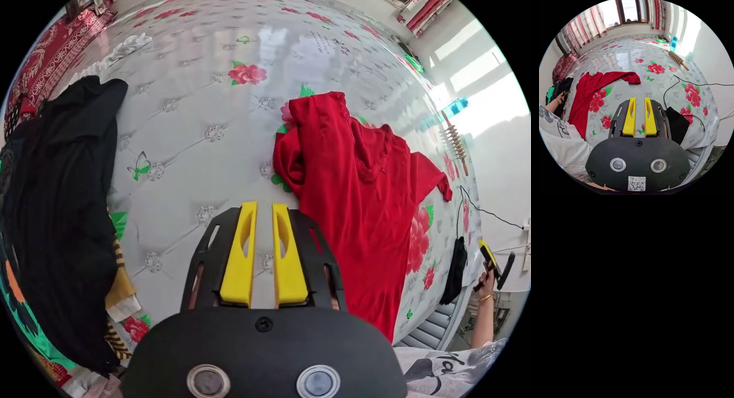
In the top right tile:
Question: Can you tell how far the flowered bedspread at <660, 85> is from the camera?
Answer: Measured from the camera, the flowered bedspread at <660, 85> is 49.4 centimetres away.

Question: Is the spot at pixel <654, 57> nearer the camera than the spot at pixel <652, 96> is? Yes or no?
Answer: no

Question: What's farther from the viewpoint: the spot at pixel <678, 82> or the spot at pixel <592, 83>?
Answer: Of the spot at pixel <678, 82> and the spot at pixel <592, 83>, the one with the larger depth is the spot at pixel <592, 83>.

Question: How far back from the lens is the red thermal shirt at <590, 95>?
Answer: The red thermal shirt at <590, 95> appears at a camera distance of 50.2 centimetres.

